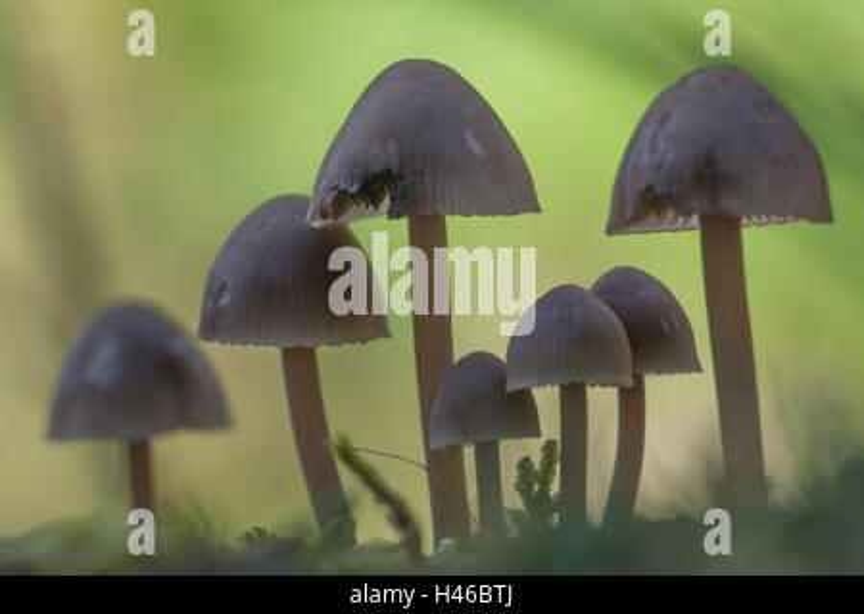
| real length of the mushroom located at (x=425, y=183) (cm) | 5 |
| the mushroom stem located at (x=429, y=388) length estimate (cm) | 4 |
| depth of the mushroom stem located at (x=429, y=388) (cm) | 19 |
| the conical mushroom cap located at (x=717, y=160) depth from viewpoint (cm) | 15 |
